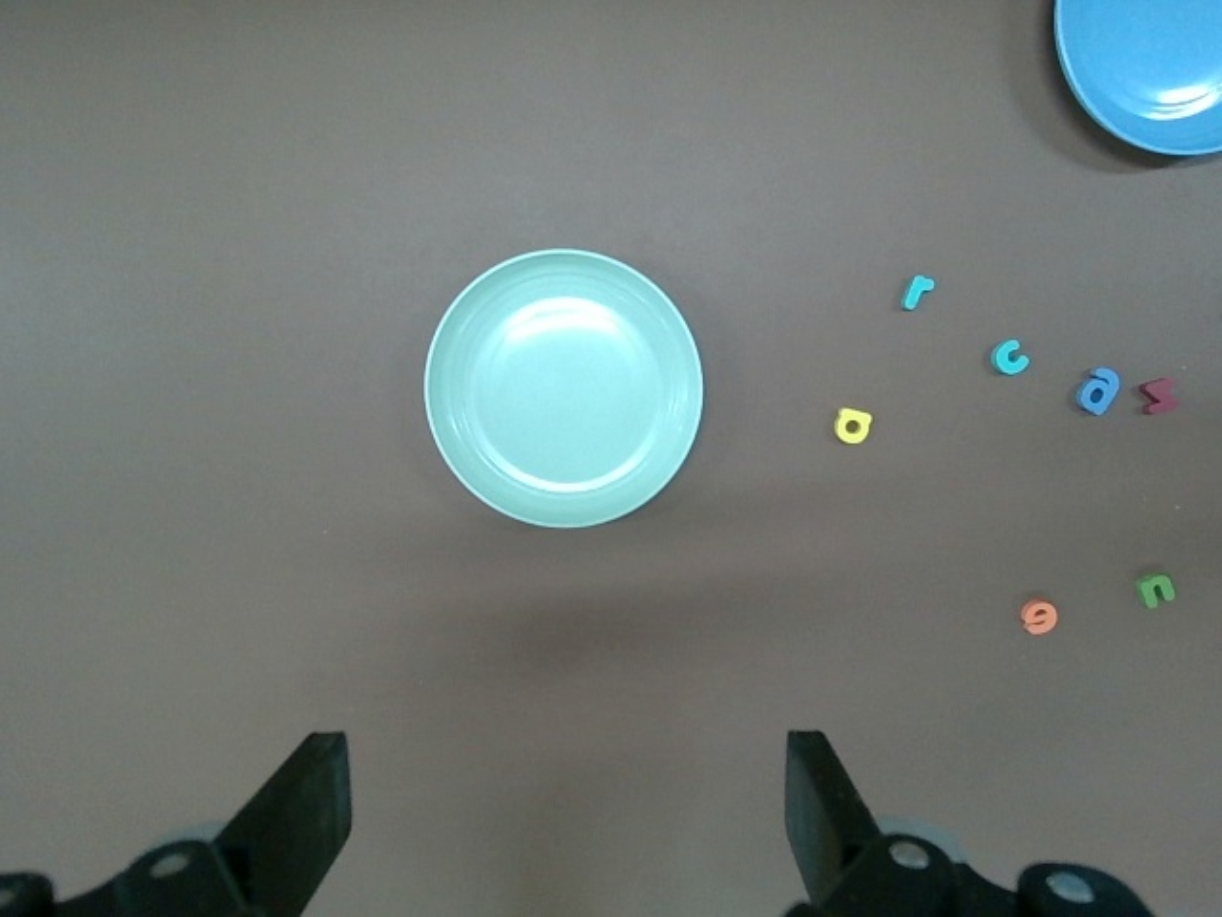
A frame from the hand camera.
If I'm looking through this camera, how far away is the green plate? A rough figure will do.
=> 54 centimetres
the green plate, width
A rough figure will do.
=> 20 centimetres
